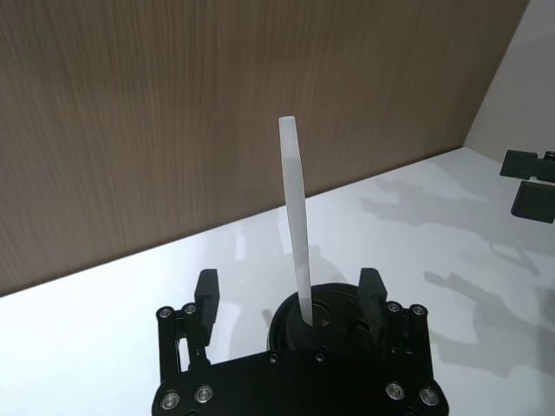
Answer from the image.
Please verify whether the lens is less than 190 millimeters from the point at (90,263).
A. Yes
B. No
B. No
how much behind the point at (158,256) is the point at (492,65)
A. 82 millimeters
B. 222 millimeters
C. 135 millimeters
B. 222 millimeters
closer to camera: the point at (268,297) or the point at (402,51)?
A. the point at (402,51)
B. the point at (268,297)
B. the point at (268,297)
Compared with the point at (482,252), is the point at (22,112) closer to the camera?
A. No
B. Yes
B. Yes
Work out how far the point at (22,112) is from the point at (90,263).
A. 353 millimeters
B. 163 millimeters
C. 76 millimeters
B. 163 millimeters
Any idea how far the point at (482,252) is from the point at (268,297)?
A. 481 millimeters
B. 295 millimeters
B. 295 millimeters
